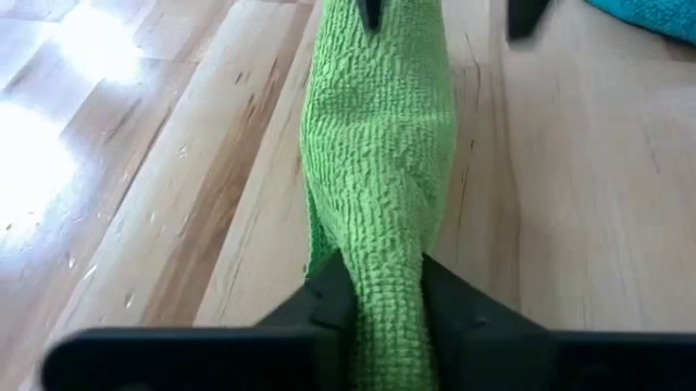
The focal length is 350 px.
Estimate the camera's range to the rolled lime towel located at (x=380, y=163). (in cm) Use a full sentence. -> In camera coordinates, the rolled lime towel located at (x=380, y=163) has a depth of 10.3 cm.
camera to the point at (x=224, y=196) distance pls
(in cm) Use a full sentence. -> In this image, the depth of the point at (x=224, y=196) is roughly 14.6 cm.
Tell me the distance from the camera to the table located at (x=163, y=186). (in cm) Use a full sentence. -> The z-distance from the camera to the table located at (x=163, y=186) is 15.0 cm.
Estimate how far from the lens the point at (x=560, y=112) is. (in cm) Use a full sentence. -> Relative to the camera, the point at (x=560, y=112) sits at a depth of 15.5 cm.
